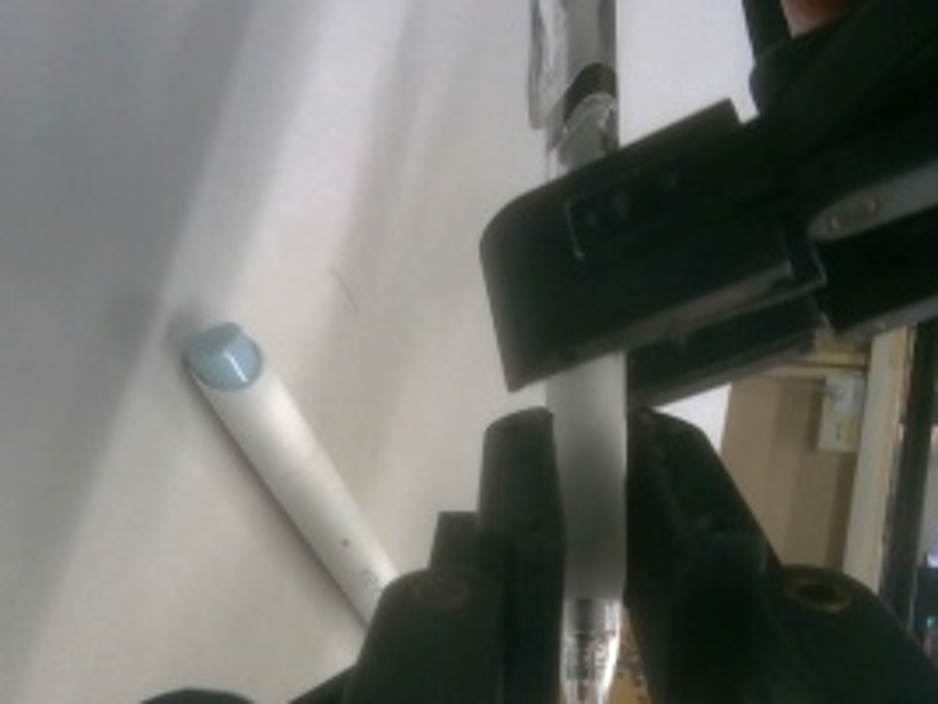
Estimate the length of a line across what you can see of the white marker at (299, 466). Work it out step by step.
Real span ~ 1.1 cm
Endpoints: (271, 486), (320, 452)
Span in the image = sqrt((320 - 271)**2 + (486 - 452)**2) = 60 px
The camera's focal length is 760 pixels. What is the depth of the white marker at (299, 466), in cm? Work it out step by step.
Depth = focal length * real span / span in the image = 760 * 1.1 / 60 = 13.9 cm
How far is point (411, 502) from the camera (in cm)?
20.1
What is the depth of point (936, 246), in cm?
11.0
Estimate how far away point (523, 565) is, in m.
0.07
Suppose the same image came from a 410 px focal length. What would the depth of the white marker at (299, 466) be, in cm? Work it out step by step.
Depth = focal length * real span / span in the image = 410 * 1.1 / 60 = 7.5 cm
